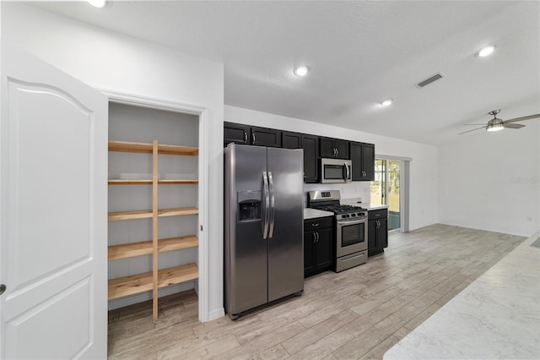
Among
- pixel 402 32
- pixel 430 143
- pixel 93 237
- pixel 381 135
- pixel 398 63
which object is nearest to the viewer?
pixel 93 237

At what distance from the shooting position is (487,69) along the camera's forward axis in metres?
2.83

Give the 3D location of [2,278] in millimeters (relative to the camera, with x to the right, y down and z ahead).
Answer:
(-1319, 485, 976)

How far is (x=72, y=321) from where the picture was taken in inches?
52.7

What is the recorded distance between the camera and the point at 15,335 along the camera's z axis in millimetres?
1025

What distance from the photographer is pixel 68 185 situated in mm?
1314

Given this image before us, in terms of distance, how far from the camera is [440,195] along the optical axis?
661cm

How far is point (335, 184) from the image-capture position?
4305mm

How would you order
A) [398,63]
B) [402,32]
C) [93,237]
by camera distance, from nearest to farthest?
1. [93,237]
2. [402,32]
3. [398,63]

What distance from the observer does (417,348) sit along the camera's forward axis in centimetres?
67

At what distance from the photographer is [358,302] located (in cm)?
246

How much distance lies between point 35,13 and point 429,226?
8786 millimetres

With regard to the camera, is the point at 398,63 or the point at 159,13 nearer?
the point at 159,13

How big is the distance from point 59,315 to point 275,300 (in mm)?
1909

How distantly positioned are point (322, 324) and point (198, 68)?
118 inches

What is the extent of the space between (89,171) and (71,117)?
38cm

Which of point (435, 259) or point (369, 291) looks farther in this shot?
point (435, 259)

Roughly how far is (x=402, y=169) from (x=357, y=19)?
5239 millimetres

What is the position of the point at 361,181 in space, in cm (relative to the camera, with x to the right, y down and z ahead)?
(205, 3, 441)

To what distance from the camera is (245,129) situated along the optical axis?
2.81m

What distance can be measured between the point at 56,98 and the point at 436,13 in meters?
3.12

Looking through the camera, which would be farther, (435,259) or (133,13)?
(435,259)

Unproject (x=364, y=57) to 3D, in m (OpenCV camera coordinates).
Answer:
(1.10, -1.42, 2.29)
